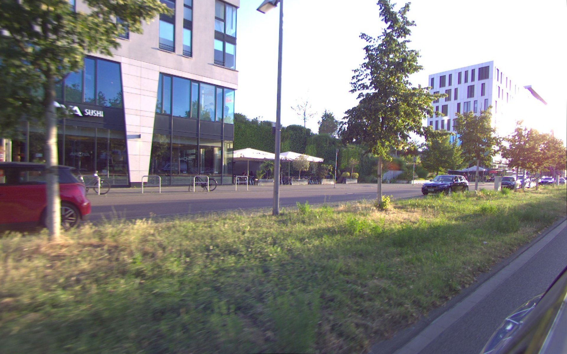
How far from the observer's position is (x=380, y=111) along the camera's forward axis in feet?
31.7

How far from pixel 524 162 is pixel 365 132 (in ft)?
69.4

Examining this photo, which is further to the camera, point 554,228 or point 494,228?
point 554,228

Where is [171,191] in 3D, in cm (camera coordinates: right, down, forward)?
(-584, 91, 1578)

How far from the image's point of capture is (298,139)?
38443 millimetres

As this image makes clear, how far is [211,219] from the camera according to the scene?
6955mm

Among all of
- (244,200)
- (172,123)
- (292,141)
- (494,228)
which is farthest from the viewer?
(292,141)

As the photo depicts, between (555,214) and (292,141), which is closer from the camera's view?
(555,214)

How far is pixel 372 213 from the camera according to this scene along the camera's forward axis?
8.91m

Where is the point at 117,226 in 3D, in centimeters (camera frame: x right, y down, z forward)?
(-339, 107, 615)

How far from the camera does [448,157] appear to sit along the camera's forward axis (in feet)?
142

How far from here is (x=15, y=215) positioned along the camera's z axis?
5641 millimetres

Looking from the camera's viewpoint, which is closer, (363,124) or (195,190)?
(363,124)

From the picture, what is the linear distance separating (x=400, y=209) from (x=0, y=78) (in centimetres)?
1055

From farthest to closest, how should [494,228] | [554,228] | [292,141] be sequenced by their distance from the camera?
[292,141]
[554,228]
[494,228]

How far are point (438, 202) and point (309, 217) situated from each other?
7126mm

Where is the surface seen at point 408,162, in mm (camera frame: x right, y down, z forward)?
(18642, -1572, 42404)

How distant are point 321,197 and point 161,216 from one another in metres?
9.11

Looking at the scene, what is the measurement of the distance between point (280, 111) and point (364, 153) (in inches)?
142

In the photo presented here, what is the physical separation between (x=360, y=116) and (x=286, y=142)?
2805 cm

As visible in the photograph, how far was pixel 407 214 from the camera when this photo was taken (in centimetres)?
943

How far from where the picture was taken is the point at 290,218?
7519 millimetres

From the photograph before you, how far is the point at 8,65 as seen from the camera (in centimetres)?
377
